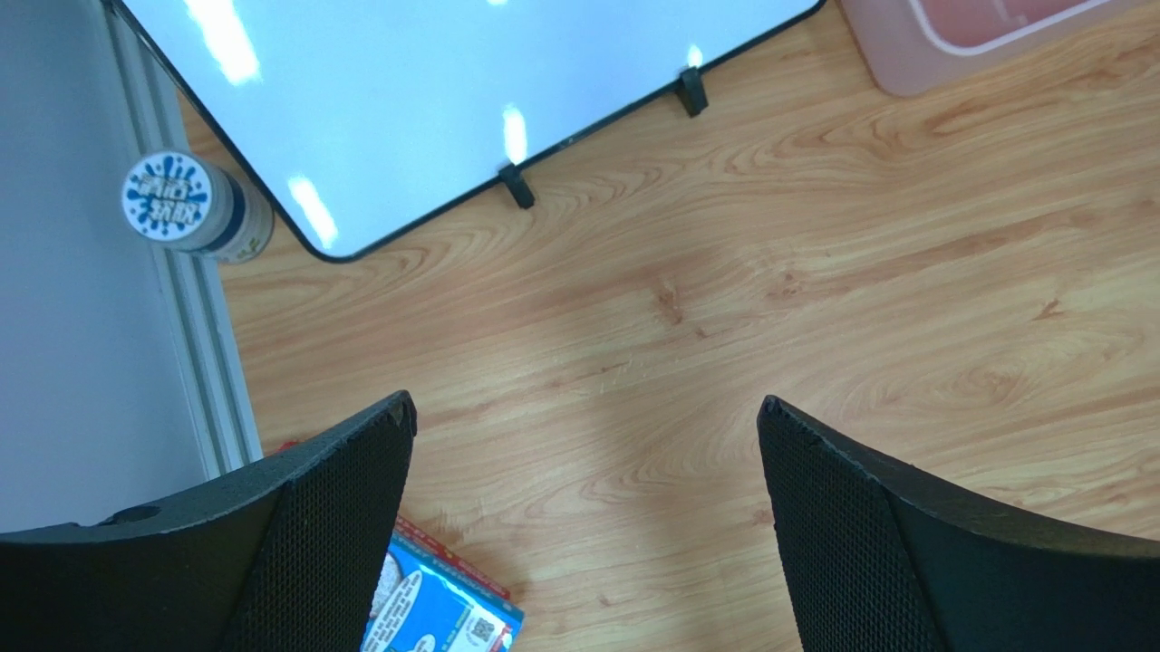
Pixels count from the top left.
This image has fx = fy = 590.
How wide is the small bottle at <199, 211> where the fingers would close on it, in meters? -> ~0.061 meters
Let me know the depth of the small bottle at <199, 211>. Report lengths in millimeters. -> ~378 millimeters
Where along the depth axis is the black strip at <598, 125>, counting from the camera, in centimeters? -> ~41.9 centimeters
